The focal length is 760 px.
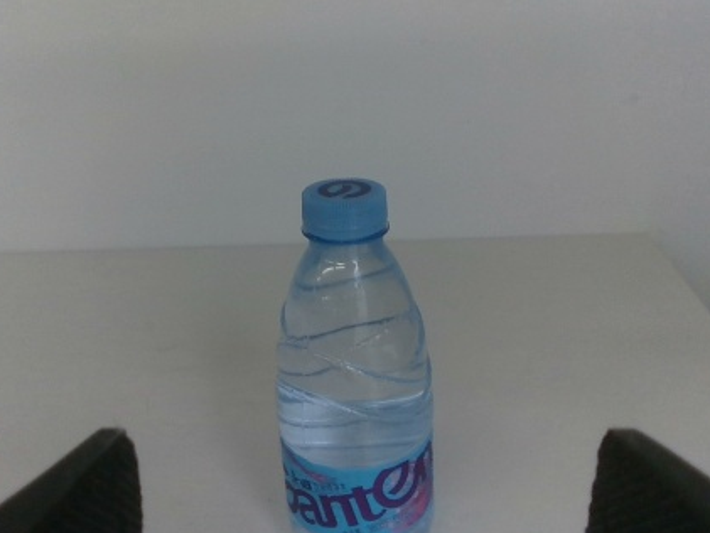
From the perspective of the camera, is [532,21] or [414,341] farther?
[532,21]

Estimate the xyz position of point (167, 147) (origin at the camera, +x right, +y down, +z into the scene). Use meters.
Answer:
(-0.150, -0.095, 0.608)

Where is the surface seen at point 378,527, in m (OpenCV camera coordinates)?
(0.009, 0.102, 0.300)

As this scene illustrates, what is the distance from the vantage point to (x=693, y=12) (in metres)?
0.555

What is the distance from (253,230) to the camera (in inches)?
25.21

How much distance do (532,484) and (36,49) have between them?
0.471m

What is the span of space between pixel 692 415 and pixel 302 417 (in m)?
0.234

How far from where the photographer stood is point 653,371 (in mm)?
451

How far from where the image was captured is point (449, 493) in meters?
0.363

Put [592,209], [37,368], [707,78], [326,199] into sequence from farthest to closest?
[592,209] > [707,78] > [37,368] > [326,199]

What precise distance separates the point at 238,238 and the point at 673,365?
0.352 metres

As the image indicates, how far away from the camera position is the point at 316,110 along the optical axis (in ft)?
1.942

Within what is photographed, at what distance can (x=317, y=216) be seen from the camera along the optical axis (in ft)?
0.846

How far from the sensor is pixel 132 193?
2.061ft

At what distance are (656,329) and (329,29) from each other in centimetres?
30.8

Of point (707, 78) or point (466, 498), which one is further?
point (707, 78)

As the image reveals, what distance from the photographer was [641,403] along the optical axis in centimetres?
42.2

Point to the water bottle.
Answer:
(356,385)
